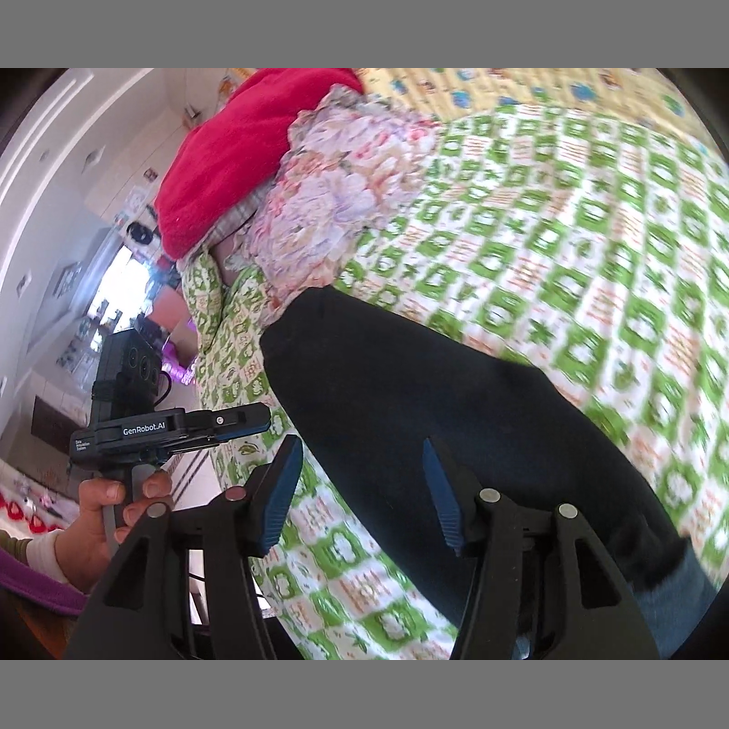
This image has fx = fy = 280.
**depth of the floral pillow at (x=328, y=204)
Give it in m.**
0.372 m.

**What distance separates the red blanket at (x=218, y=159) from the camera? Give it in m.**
0.346 m.

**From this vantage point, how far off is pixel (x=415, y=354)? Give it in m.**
0.225 m.

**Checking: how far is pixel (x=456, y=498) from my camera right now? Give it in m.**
0.077 m.

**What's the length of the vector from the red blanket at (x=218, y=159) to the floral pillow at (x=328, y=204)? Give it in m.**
0.239 m.

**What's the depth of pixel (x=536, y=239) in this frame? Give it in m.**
0.210 m.

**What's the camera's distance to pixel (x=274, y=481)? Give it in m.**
0.087 m.

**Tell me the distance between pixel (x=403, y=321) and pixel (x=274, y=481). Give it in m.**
0.187 m.

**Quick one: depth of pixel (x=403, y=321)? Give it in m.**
0.243 m.

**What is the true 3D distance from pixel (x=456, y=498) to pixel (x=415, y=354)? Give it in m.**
0.158 m.

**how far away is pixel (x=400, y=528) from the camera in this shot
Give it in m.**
0.171 m.

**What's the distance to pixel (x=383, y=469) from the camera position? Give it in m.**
0.200 m.

